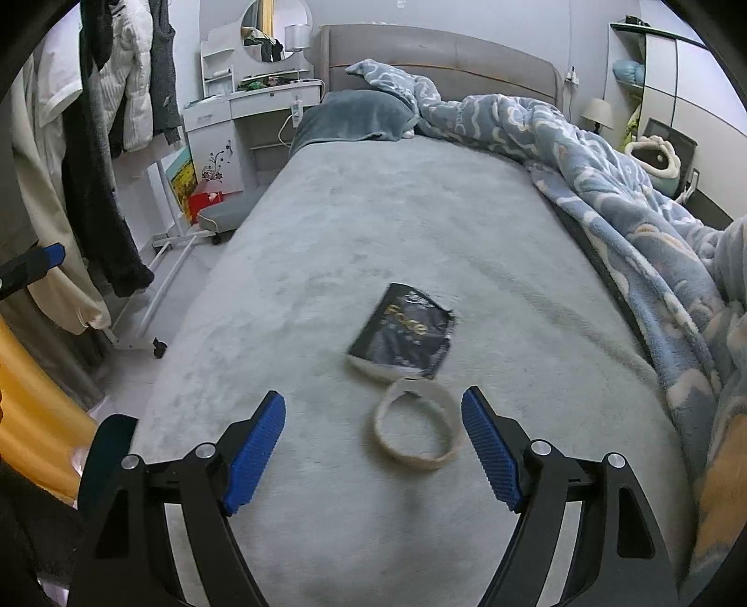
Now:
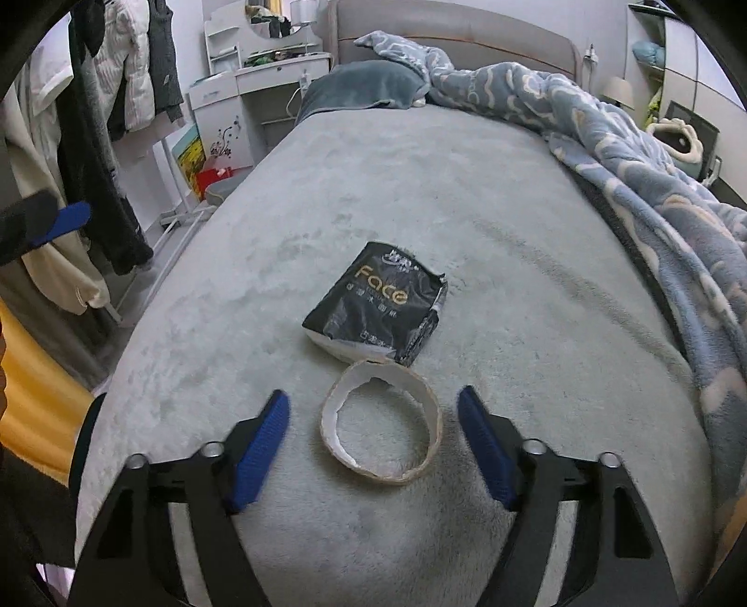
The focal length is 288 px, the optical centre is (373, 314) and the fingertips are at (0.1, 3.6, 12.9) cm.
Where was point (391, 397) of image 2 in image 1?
[420, 405]
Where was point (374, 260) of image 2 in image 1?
[398, 300]
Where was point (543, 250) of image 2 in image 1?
[529, 284]
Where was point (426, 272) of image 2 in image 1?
[439, 309]
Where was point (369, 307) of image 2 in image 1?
[399, 337]
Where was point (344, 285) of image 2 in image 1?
[378, 320]
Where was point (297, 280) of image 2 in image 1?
[329, 313]
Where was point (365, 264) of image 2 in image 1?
[391, 303]
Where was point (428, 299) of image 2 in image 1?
[441, 330]
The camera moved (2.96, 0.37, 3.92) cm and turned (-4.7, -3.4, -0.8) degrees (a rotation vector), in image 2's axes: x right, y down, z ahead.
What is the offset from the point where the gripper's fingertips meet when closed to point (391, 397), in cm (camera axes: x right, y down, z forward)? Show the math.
Match in image 1: (420, 405)
Lens distortion: small
Without the rotation = (420, 405) rotated by (4.7, 3.4, 0.8) degrees = (435, 381)
Parallax in x = 435 - 391 = 44 px
Pixels from centre = 435 - 373 = 62 px
Depth = (focal length · move right - pixels from centre · move ahead) / parallax = (288 · 2.96 - 62 · 3.92) / 44 = (852.48 - 243.04) / 44 = 609.44 / 44 = 13.9 cm
Right of the camera = (x - centre x) · depth / focal length = (391 - 373) · 13.9 / 288 = 0.9 cm
Down from the camera = (y - centre y) · depth / focal length = (397 - 314) · 13.9 / 288 = 4.0 cm
From the fingertips = (right, down, depth) - fingertips = (0.9, 4.0, 13.9) - (0.1, 3.6, 12.9) = (0.8, 0.4, 1.0) cm
Would closing now pinch that exact spot? maybe
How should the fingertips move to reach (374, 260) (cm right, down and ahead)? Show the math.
Match in image 1: (398, 300)
Lens distortion: small
Without the rotation = (398, 300) rotated by (4.7, 3.4, 0.8) degrees = (416, 276)
Parallax in x = 416 - 374 = 42 px
Pixels from centre = 416 - 373 = 43 px
Depth = (focal length · move right - pixels from centre · move ahead) / parallax = (288 · 2.96 - 43 · 3.92) / 42 = (852.48 - 168.56) / 42 = 683.92 / 42 = 16.3 cm
Right of the camera = (x - centre x) · depth / focal length = (374 - 373) · 16.3 / 288 = 0.1 cm
Down from the camera = (y - centre y) · depth / focal length = (260 - 314) · 16.3 / 288 = -3.1 cm
From the fingertips = (right, down, depth) - fingertips = (0.1, -3.1, 16.3) - (0.1, 3.6, 12.9) = (0.0, -6.7, 3.4) cm
Would closing now pinch that exact spot? no
